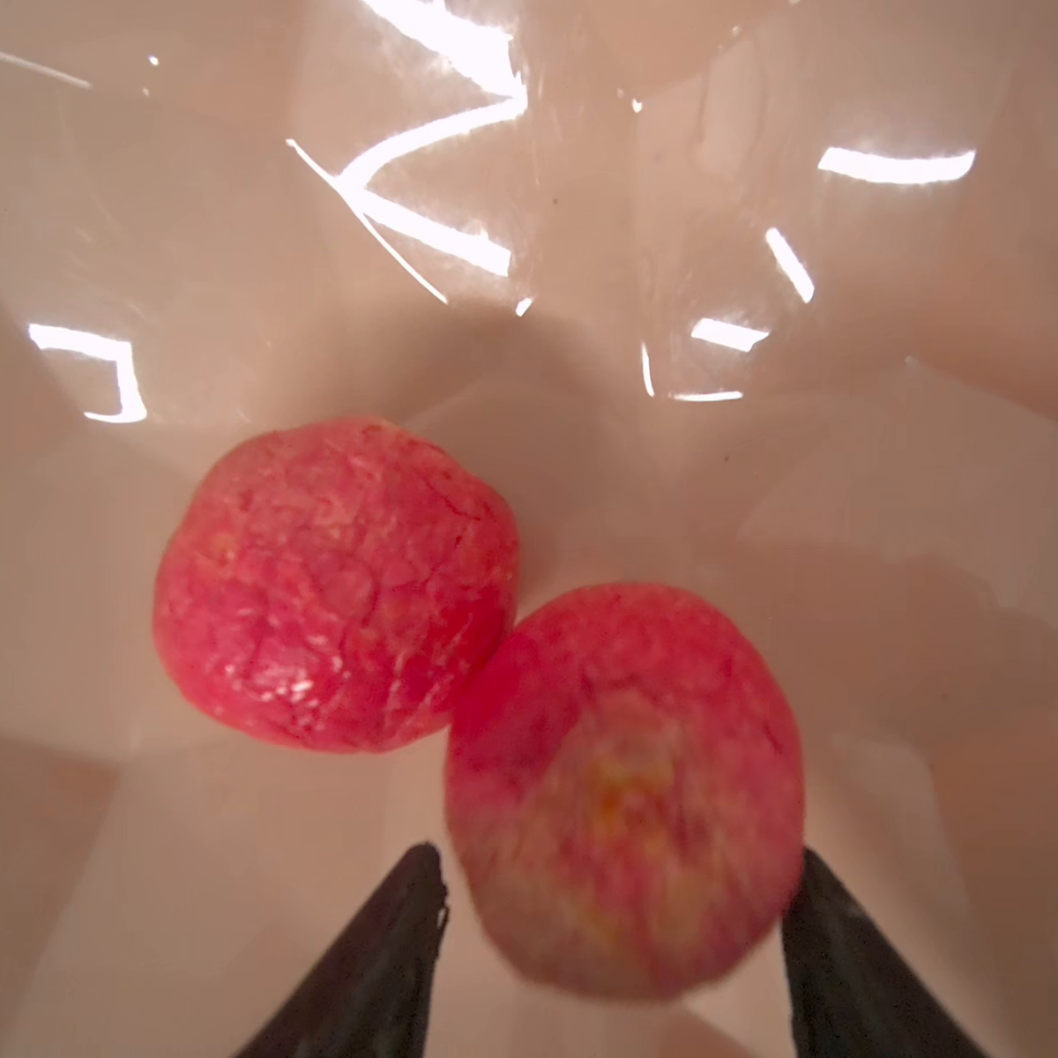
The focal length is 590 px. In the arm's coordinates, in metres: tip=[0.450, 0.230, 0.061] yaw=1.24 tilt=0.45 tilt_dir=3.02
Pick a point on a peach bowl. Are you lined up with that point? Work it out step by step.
Peach bowl: at (885, 317)
Going straight down, the gripper lands at: (610, 870)
Offset right in the picture: about 0.046 m
Offset up in the picture: about 0.085 m
Picture right, in the arm's axes = (cos(yaw), sin(yaw)) = (cos(1.24), sin(1.24)) = (0.325, 0.946)
Picture up, in the arm's axes = (-sin(yaw), cos(yaw)) = (-0.946, 0.325)
Move = offset right * picture right + offset up * picture up = 0.046 * (0.325, 0.946) + 0.085 * (-0.946, 0.325) = (-0.065, 0.071) m
New position = tip + move = (0.450, 0.230) + (-0.065, 0.071) = (0.385, 0.301) m
Length of the move = sqrt((-0.065)^2 + 0.071^2) = 0.096 m
Lined up (within 0.02 m)? 0.096 >= 0.02, so no
